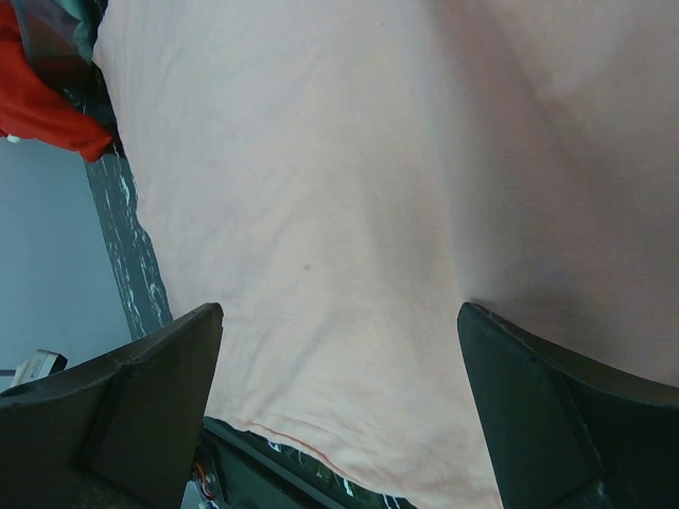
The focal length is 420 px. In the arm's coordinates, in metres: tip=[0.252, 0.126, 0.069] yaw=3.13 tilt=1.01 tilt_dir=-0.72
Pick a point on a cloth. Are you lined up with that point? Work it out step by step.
Cloth: pixel (383, 169)
Spot straight below the gripper: (438, 279)
Error right in the image ≈ -0.034 m
Error up in the image ≈ 0.046 m
Image right, in the arm's axes = (cos(yaw), sin(yaw)) = (cos(3.13), sin(3.13)) = (-1.000, 0.012)
Image up, in the arm's axes = (-sin(yaw), cos(yaw)) = (-0.012, -1.000)
Move = error right × image right + error up × image up = -0.034 × (-1.000, 0.012) + 0.046 × (-0.012, -1.000) = (0.033, -0.046) m
Goal = tip + move = (0.252, 0.126) + (0.033, -0.046) = (0.285, 0.080) m
Length of the move = √(0.033² + (-0.046)²) = 0.057 m
Lined up (within 0.02 m)? 0.057 ≥ 0.02, so no
